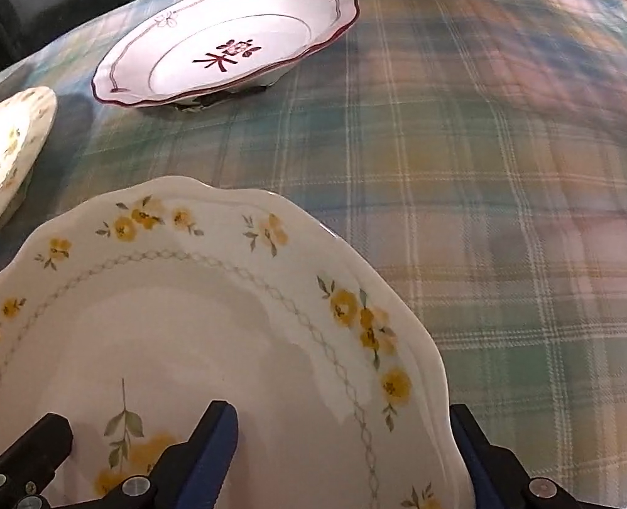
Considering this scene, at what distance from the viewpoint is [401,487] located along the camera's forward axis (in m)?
0.08

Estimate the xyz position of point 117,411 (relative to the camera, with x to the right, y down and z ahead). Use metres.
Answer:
(-0.075, 0.056, 0.124)

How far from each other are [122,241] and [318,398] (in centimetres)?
9.6

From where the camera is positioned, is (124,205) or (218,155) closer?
(124,205)

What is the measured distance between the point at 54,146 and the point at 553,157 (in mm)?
316

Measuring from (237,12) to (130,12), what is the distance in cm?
18.7

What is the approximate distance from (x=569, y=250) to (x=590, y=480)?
92mm

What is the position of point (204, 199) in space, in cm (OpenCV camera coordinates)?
(-3.8, -2.0, 13.1)

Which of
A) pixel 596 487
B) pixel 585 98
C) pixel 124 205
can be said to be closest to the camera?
pixel 596 487

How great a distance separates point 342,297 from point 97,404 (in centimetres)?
10.4

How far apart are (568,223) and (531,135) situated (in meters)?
0.05

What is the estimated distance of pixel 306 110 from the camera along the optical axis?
0.20 meters

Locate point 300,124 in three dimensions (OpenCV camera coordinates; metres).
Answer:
(-0.007, -0.067, 0.193)

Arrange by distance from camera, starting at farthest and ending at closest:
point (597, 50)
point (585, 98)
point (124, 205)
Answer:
point (597, 50)
point (585, 98)
point (124, 205)

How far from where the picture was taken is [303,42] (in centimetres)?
22.5

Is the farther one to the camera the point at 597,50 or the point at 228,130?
the point at 597,50

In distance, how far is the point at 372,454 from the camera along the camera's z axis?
0.309 feet

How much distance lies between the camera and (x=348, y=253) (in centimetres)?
11.1

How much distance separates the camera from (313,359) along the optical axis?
0.11 meters

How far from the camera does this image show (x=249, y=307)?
0.417 feet

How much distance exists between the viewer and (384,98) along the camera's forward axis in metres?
0.20

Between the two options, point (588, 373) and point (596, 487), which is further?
point (588, 373)

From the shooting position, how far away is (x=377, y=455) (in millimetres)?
93
